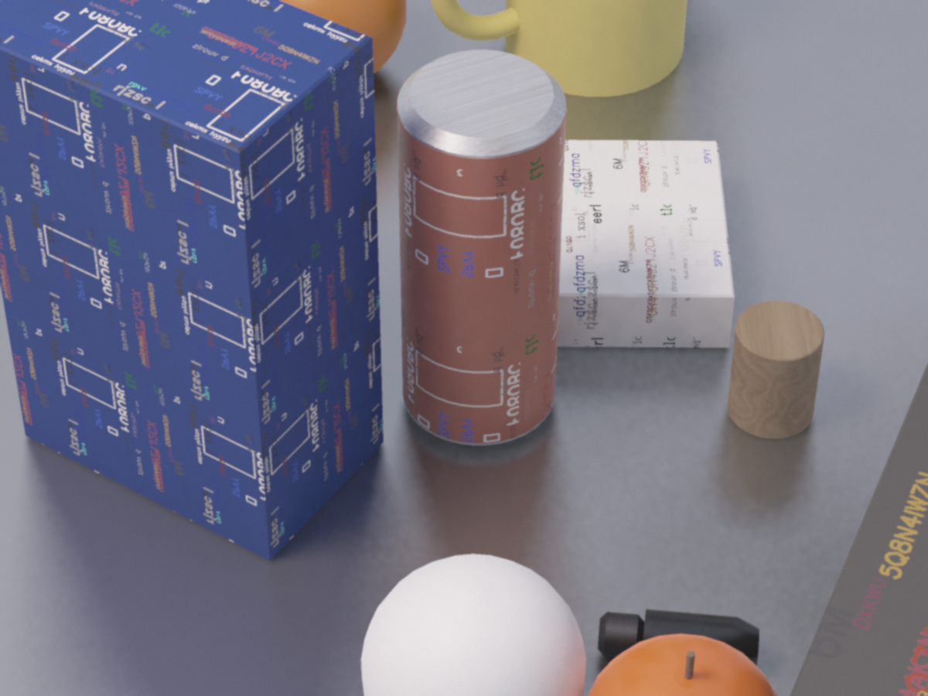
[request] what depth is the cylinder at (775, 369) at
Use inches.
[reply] ~33.1 inches
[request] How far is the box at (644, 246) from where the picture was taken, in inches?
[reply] ~35.3 inches
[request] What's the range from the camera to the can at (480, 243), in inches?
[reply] ~31.2 inches
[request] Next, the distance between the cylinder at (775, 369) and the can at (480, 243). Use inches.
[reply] ~4.6 inches
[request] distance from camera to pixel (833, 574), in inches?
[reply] ~32.2 inches
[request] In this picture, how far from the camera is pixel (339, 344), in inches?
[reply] ~31.6 inches
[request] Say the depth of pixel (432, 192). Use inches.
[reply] ~30.9 inches
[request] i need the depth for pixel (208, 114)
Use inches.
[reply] ~28.2 inches
